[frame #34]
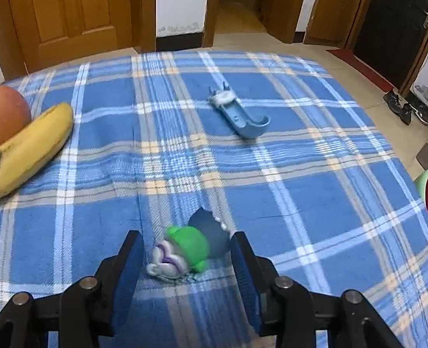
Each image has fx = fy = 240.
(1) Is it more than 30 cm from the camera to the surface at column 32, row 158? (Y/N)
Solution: N.
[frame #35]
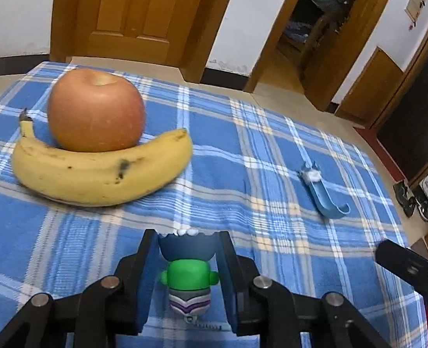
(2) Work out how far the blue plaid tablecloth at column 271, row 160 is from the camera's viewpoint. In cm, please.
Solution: About 24.7 cm.
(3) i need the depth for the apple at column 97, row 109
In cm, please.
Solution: About 13.3 cm.
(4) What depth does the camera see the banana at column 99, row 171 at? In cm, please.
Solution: About 12.8 cm.
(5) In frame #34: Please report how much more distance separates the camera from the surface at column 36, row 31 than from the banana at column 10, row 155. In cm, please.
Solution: About 88.0 cm.
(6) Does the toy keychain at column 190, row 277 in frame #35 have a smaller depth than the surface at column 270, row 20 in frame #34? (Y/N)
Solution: Y.
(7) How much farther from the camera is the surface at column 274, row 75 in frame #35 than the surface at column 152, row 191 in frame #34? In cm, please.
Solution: 214.4 cm.
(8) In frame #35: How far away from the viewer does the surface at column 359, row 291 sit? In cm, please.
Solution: About 17.5 cm.
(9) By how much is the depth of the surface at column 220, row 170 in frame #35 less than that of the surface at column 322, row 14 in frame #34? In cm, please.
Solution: 160.4 cm.
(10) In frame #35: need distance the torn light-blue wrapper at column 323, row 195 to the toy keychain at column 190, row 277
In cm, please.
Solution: About 17.9 cm.
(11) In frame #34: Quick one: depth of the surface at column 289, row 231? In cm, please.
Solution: About 15.1 cm.
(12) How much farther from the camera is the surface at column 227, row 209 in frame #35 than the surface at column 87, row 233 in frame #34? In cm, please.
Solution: 5.3 cm.
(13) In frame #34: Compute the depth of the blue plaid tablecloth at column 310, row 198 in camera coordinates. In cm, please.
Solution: About 16.9 cm.
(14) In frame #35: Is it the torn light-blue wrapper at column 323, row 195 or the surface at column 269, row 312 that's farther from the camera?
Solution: The torn light-blue wrapper at column 323, row 195.
